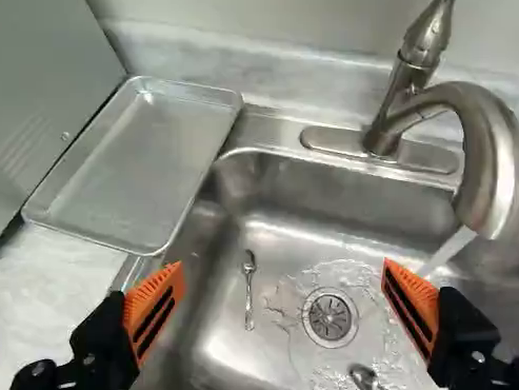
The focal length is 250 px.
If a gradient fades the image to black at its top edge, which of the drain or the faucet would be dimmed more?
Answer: The faucet.
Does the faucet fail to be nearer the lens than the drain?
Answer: No.
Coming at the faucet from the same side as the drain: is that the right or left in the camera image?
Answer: Left.
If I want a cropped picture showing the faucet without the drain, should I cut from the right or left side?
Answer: Left.
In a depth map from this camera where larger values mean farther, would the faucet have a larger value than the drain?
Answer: No.
